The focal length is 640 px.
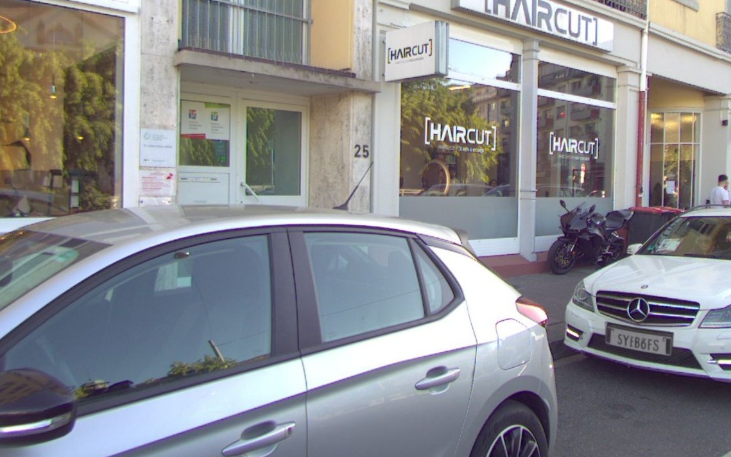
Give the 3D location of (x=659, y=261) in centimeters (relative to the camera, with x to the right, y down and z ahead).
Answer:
(260, 28, 558)

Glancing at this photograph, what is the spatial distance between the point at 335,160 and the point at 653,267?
3943mm

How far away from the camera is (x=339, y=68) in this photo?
7230 millimetres

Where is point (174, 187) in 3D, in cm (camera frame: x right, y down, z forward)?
(-215, -46, 723)

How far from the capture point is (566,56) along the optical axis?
35.2 ft

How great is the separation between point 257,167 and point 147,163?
3.39 m

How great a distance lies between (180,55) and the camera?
20.2ft

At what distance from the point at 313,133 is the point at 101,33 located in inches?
107

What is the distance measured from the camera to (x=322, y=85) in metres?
7.65

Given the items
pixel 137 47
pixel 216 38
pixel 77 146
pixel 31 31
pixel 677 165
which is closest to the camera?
pixel 137 47

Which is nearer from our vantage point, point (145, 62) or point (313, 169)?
point (145, 62)

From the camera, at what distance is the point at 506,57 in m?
10.1

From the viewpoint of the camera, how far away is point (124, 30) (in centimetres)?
593

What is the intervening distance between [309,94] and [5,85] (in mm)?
6312

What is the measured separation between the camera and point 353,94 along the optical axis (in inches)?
301

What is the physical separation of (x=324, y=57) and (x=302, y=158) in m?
1.26

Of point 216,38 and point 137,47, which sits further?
point 216,38

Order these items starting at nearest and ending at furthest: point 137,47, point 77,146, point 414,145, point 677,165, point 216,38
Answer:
1. point 137,47
2. point 216,38
3. point 77,146
4. point 414,145
5. point 677,165

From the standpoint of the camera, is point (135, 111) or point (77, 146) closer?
point (135, 111)

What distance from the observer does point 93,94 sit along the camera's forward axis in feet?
24.2

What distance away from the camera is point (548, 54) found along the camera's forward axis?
10.4 m

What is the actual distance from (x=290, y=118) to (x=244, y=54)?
2246 mm

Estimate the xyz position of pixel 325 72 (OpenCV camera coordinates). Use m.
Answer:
(-0.46, -1.69, 7.09)
